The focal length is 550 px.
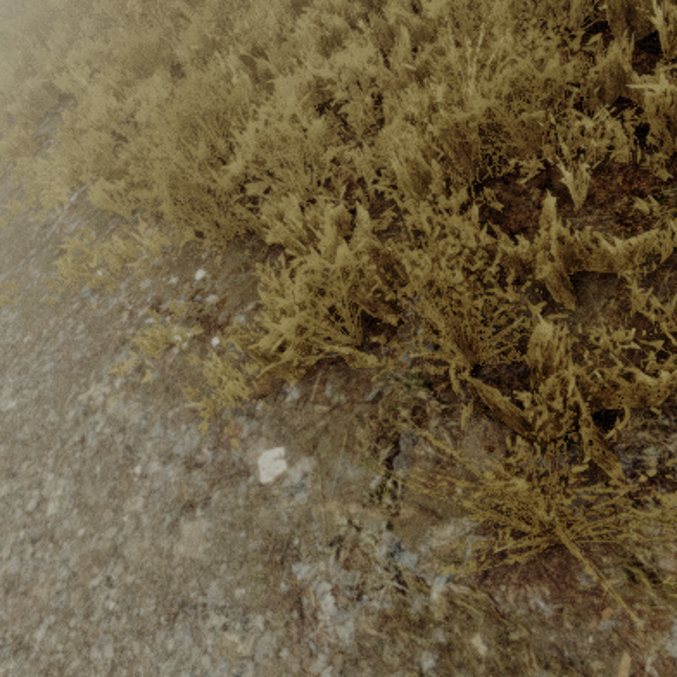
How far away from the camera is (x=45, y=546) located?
105 inches

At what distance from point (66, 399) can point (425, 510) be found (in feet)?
7.54

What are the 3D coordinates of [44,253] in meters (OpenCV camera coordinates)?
(-2.52, -0.74, 4.43)

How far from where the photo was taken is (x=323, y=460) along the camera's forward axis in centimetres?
230

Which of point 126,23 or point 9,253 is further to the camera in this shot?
point 126,23

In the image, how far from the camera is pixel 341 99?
3621mm

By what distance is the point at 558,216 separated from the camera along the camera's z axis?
8.07 ft

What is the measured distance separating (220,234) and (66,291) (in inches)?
56.8

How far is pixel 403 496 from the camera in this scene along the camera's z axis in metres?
2.09

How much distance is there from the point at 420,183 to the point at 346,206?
0.50 meters

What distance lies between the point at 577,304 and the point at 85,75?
537cm

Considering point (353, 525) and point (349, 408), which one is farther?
point (349, 408)

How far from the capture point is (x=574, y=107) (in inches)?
109

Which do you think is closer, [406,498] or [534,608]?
[534,608]

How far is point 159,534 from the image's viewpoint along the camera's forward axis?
2.43 metres

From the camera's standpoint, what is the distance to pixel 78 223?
4442 mm

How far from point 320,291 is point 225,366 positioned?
0.62m

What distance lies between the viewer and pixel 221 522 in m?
2.33

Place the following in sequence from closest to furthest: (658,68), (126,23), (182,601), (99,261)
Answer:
(182,601) < (658,68) < (99,261) < (126,23)

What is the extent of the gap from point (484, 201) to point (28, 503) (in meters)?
2.82

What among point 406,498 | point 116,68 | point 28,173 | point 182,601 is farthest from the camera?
point 28,173

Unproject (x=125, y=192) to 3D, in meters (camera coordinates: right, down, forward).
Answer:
(-1.71, -1.17, 4.18)

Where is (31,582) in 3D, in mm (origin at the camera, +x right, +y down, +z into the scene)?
(-1480, 1167, 2578)
